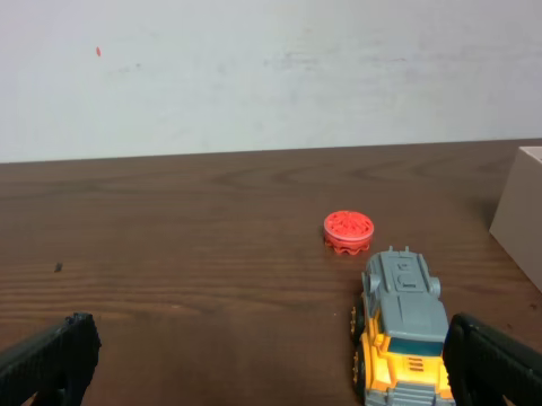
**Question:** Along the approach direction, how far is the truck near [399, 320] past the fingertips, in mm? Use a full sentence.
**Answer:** Along the gripper's pointing direction, the truck near [399, 320] lies ahead of the fingertips by 98 millimeters.

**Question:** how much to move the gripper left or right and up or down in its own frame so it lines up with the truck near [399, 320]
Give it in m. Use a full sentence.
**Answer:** In the gripper's own frame, pointing the fingers straight at the truck near [399, 320] calls for a shift of 0.082 meters to the right and 0.090 meters down.

